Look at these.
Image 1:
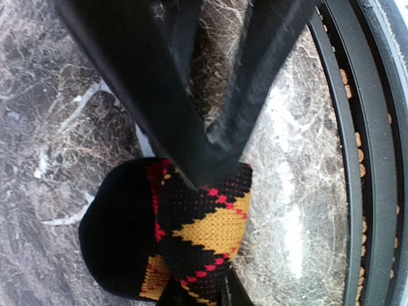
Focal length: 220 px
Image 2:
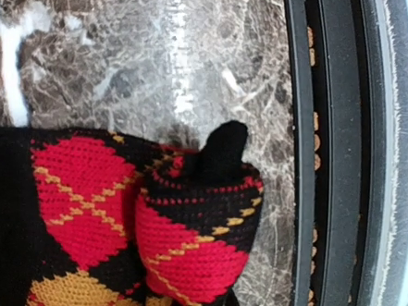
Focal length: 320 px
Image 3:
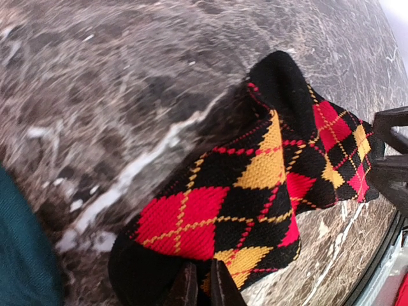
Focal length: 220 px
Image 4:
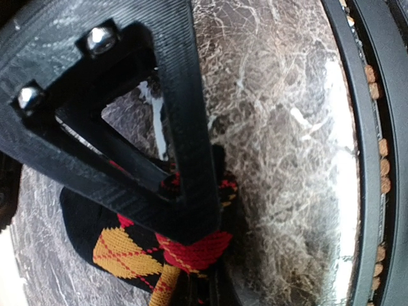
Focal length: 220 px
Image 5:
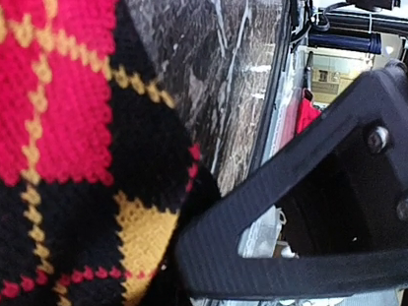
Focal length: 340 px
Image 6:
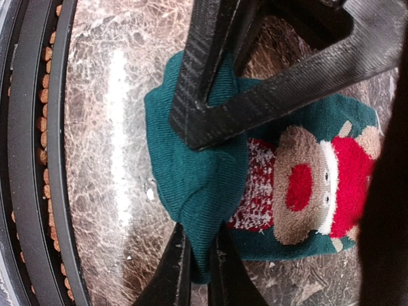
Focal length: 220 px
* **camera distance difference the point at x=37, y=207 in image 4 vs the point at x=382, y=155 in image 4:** 9.7 centimeters
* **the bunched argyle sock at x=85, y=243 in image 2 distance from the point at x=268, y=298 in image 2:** 8.5 centimeters
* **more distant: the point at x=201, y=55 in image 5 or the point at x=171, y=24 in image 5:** the point at x=201, y=55 in image 5
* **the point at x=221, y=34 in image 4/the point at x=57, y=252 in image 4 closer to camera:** the point at x=221, y=34 in image 4
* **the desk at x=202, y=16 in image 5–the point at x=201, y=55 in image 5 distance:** 1.5 centimeters
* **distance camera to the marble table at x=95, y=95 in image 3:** 8.1 centimeters
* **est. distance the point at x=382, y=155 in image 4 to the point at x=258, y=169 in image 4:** 6.2 centimeters
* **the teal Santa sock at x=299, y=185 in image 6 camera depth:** 9.2 centimeters
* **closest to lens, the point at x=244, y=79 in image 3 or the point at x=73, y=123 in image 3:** the point at x=73, y=123 in image 3
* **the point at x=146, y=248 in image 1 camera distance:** 9.3 centimeters
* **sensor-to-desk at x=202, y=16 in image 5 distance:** 11.5 centimeters
